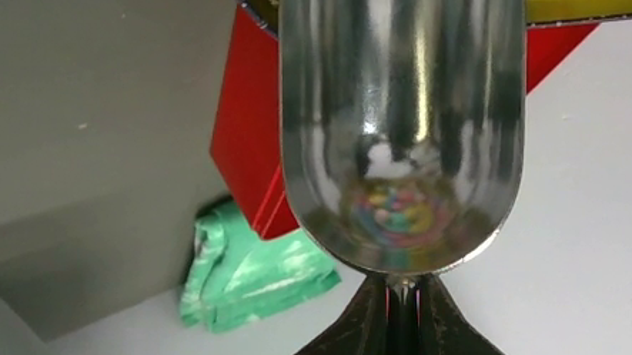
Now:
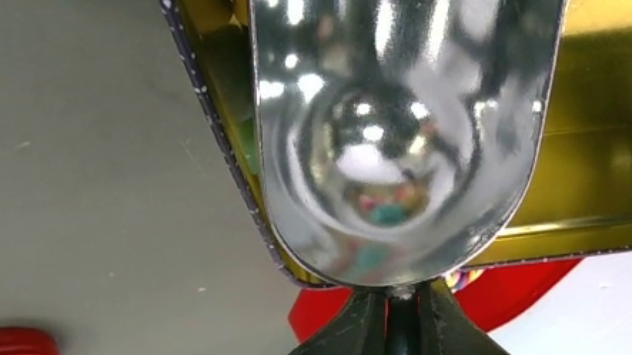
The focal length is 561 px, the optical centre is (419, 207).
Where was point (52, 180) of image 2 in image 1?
out of view
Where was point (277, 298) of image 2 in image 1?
[186, 134]
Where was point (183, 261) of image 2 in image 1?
[38, 96]
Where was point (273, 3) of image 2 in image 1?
out of view
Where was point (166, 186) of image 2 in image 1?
out of view
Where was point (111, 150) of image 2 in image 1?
out of view
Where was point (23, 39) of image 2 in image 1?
out of view
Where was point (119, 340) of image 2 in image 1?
out of view
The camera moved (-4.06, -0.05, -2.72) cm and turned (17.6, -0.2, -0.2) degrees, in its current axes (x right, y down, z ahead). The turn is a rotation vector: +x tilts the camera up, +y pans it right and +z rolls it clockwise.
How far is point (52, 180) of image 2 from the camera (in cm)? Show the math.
Same point in image 1: out of view, so can't triangulate
Estimated depth ≈ 16.2 cm
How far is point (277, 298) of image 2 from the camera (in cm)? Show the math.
Same point in image 1: (186, 134)
Lens distortion: small
With the camera's turn undone = (186, 134) rotated by (-17.6, 0.2, 0.2) degrees = (187, 307)
Disparity in x = 187 − 277 = -90 px
Pixels from centre = 187 − 419 = -232 px
Depth = (focal length × move right − pixels from centre × move ahead) / disparity = (561 × (-4.06) − (-232) × (-2.72)) / (-90) = (-2277.66 − 631.04) / (-90) = -2908.7 / (-90) = 32.3 cm
